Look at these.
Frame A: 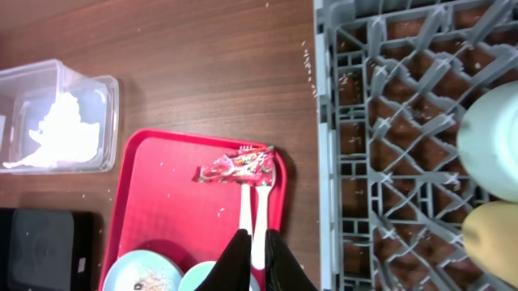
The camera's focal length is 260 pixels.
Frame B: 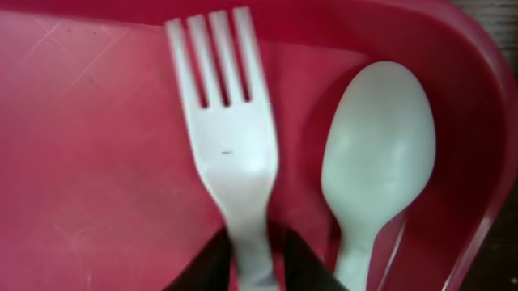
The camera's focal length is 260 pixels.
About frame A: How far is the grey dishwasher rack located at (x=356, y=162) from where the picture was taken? 12.9 inches, roughly.
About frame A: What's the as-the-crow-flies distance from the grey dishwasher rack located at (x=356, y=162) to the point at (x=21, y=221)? Looks like 27.1 inches.
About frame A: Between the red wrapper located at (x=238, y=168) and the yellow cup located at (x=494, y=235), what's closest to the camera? The yellow cup, it seems.
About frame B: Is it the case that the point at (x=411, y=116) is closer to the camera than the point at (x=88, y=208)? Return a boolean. True
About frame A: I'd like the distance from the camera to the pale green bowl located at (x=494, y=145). It's roughly 8.5 inches from the lens.
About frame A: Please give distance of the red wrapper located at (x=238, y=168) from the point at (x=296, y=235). 4.8 inches or so.
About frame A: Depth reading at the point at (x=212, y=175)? 16.0 inches, roughly.
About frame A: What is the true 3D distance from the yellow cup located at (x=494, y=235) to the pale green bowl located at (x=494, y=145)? Around 3.0 inches, point to point.
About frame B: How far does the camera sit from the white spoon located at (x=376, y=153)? Its depth is about 2.8 inches.
